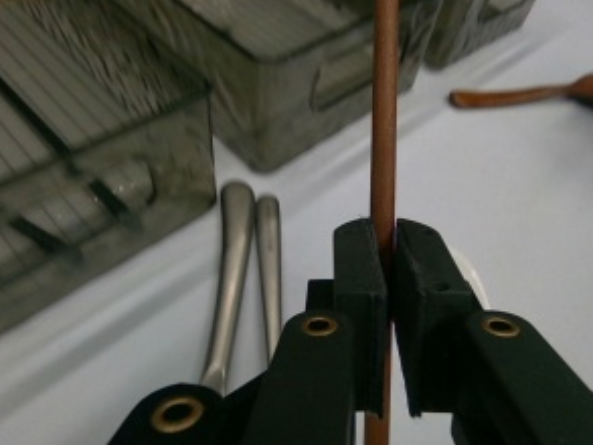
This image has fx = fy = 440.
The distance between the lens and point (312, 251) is 23.3 cm.
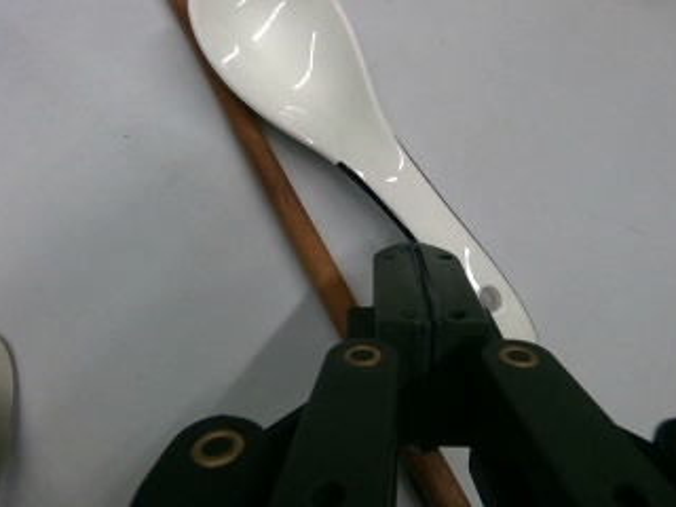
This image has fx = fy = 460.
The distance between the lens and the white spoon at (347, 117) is 11.4 cm.
